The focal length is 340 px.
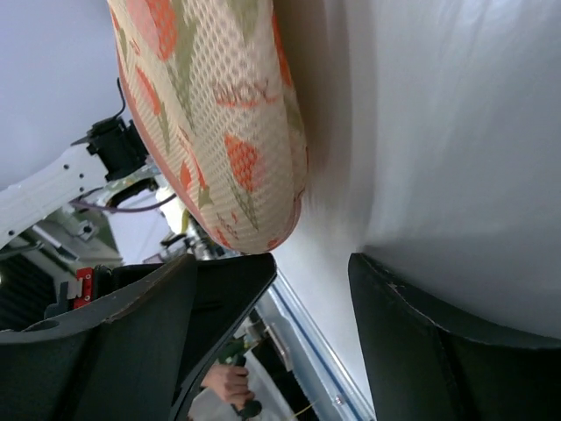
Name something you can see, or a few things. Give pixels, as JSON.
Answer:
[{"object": "laundry bag", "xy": [219, 114]}]

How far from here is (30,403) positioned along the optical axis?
55 mm

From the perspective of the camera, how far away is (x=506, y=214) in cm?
6.9

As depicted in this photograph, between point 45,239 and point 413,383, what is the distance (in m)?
0.977

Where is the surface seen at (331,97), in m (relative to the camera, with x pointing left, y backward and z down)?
(-0.016, -0.108, -0.037)

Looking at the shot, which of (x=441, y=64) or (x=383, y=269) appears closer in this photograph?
(x=441, y=64)

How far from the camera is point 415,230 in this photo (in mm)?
102

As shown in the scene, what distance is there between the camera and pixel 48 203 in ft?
1.479

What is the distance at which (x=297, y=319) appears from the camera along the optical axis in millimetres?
387

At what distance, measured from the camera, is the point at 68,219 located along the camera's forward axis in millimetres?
998

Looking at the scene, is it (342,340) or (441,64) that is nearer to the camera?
(441,64)

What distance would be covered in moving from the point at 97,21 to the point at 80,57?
0.276ft

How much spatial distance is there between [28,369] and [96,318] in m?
0.029

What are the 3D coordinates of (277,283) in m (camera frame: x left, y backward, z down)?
(0.004, -0.398, 0.081)

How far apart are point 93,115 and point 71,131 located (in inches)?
2.49

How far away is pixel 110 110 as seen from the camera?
0.827 m

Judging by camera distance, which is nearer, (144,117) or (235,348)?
(144,117)

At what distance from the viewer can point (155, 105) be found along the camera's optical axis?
0.557ft
